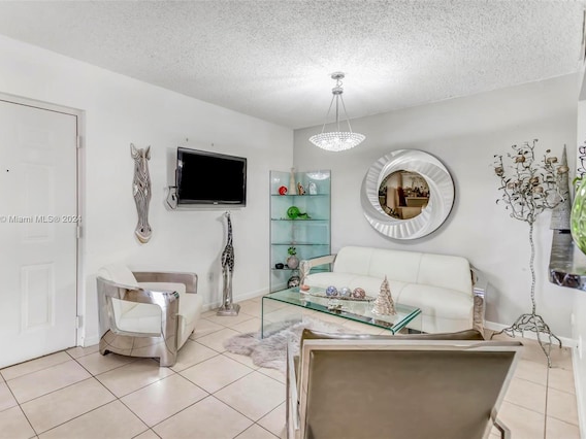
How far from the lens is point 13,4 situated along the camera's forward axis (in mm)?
1927

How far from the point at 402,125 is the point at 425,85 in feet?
2.55

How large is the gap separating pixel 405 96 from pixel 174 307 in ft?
10.6

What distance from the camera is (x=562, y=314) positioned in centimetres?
305

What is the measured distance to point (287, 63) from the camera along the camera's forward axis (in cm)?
273

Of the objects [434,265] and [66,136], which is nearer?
[66,136]

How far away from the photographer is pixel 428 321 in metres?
2.99

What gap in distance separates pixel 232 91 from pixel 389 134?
205 cm

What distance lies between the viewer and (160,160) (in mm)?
3313

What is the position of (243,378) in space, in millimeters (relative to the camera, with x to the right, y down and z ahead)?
(-371, 1195, 2345)

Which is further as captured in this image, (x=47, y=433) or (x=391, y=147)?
(x=391, y=147)

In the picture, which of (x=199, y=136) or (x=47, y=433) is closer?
(x=47, y=433)

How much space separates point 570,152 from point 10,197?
483 cm

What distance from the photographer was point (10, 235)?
240cm

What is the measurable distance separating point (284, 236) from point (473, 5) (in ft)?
11.5

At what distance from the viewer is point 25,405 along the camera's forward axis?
1.93m

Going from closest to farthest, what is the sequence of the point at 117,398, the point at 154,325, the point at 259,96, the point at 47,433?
1. the point at 47,433
2. the point at 117,398
3. the point at 154,325
4. the point at 259,96

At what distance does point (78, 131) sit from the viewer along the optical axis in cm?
274

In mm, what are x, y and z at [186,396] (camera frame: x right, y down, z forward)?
(-725, 1196, 2099)

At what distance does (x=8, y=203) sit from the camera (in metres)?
2.37

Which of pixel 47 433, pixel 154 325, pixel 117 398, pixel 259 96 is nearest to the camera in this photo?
pixel 47 433

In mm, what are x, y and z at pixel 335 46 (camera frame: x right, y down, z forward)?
(329, -1347, 2470)

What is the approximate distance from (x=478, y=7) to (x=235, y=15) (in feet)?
5.10
